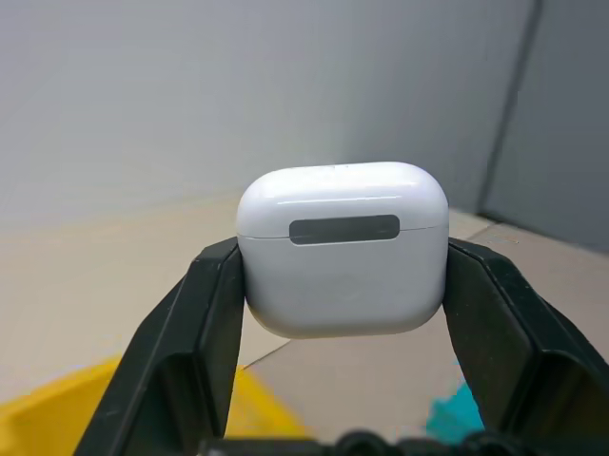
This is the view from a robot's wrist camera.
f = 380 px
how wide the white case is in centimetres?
4.6

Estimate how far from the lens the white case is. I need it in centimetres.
8.4

